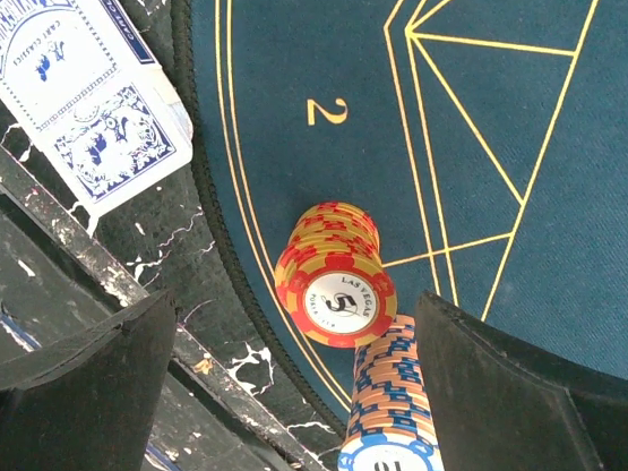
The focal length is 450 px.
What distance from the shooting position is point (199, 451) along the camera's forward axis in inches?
11.78

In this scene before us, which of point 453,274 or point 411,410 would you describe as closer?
point 411,410

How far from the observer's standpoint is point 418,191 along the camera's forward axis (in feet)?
0.628

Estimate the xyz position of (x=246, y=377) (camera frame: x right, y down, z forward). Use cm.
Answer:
(-4.0, 8.3, 25.8)

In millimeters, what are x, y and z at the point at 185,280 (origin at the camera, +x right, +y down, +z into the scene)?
(-69, 24, 234)

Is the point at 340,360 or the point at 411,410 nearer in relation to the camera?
the point at 411,410

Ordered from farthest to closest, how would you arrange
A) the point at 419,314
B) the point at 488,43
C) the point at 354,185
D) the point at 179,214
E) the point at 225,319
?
1. the point at 225,319
2. the point at 179,214
3. the point at 354,185
4. the point at 488,43
5. the point at 419,314

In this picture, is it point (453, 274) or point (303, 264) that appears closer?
point (303, 264)

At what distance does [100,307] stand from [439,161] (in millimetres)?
208

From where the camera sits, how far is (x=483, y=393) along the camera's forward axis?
0.094 m

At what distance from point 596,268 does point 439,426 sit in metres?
0.121

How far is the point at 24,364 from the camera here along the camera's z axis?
0.083 meters

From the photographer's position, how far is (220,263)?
0.226 metres

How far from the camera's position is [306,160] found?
19.2 centimetres

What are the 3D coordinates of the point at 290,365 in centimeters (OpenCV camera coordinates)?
(-1.3, 7.1, 24.3)

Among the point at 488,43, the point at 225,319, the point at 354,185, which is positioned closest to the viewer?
the point at 488,43

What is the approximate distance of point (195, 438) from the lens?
0.295m

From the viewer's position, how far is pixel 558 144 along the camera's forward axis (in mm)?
175

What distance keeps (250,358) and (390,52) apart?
17.4cm

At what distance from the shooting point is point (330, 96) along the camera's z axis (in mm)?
179

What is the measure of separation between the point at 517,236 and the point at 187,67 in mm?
157

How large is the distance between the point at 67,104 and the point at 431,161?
0.152 metres

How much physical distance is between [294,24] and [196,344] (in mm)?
182
